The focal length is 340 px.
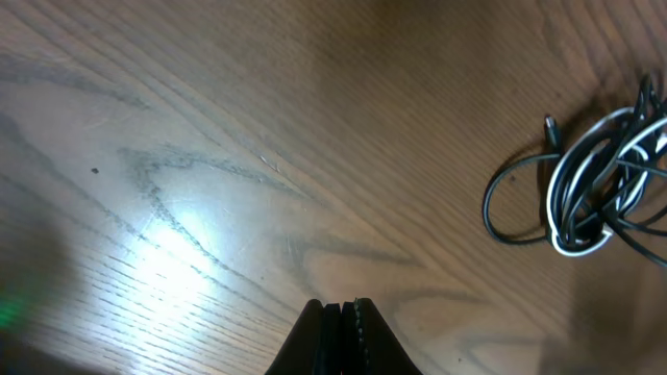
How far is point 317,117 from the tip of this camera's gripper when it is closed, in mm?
146

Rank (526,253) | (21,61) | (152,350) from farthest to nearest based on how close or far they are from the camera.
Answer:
(526,253) → (152,350) → (21,61)

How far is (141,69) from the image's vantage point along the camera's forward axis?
18.9cm

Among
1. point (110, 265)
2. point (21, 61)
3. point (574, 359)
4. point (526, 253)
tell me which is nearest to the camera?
point (21, 61)

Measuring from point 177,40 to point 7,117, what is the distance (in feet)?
0.332

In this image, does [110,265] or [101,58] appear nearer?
[101,58]

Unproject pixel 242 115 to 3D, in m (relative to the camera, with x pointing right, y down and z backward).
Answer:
(-0.058, -0.046, -0.208)

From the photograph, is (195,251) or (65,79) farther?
(195,251)

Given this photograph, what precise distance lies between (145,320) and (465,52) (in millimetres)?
288

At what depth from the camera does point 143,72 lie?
0.622ft

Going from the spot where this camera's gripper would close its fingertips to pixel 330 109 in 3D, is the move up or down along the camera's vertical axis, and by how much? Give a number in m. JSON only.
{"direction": "up", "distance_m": 0.085}

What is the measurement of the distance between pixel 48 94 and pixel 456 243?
0.285 metres

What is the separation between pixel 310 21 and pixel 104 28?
0.364 ft

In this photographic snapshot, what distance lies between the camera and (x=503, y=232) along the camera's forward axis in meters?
0.277

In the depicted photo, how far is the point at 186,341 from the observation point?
0.251 meters

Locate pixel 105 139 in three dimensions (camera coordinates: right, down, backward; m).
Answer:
(-0.135, -0.030, -0.196)

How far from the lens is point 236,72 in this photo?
0.199 m

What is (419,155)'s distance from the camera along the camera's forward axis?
24.0 centimetres

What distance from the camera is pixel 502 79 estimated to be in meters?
0.234

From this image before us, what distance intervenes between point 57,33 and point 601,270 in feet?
1.468

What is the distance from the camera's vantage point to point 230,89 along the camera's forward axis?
202mm

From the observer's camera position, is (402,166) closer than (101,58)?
No

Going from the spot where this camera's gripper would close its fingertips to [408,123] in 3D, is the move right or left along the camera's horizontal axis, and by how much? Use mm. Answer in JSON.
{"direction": "right", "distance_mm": 50}

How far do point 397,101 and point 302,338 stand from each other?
0.611 ft

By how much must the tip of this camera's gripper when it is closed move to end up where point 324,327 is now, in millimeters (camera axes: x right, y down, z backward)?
(-2, -3, 21)

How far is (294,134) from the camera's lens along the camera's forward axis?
218 millimetres

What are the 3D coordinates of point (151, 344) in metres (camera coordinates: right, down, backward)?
(-0.136, 0.114, -0.246)
